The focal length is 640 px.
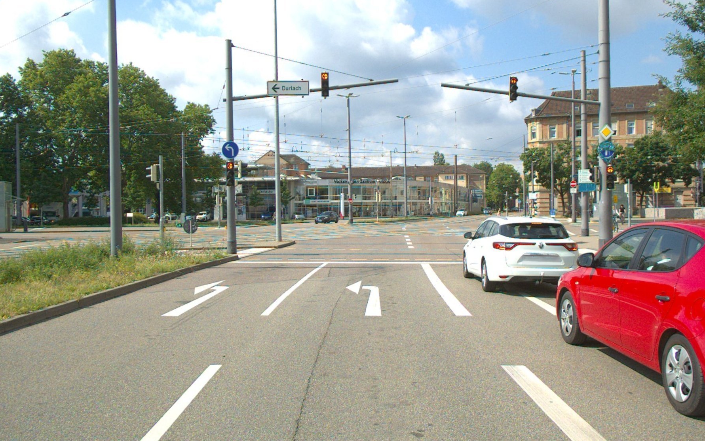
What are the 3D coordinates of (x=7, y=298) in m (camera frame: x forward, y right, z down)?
(10.47, -5.61, 1.21)

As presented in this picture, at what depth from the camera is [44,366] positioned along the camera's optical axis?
6.18 metres

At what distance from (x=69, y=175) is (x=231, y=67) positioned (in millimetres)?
59362

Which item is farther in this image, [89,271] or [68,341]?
[89,271]

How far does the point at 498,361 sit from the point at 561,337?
1647mm

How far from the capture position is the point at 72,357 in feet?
21.8

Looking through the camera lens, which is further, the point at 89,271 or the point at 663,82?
the point at 663,82

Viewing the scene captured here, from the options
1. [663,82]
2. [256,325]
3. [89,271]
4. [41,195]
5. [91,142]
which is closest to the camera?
[256,325]

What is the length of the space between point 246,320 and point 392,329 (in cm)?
209

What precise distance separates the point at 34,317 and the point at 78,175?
238ft

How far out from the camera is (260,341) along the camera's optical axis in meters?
7.46

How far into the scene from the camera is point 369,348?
7242 mm

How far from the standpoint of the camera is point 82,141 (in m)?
75.8

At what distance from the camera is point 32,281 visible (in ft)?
40.9

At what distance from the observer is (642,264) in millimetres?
6148

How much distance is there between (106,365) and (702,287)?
5396mm

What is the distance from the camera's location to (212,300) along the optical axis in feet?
36.0

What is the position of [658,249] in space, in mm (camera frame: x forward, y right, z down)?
(5847, 2815, 249)

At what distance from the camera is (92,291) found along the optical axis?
1086 cm

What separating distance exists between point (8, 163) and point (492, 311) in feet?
252

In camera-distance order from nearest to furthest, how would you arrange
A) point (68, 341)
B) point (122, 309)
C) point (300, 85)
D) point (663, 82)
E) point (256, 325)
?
point (68, 341), point (256, 325), point (122, 309), point (663, 82), point (300, 85)

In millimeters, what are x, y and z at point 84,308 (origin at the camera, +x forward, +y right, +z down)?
(9987, -4162, 1300)

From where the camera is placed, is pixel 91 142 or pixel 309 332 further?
pixel 91 142
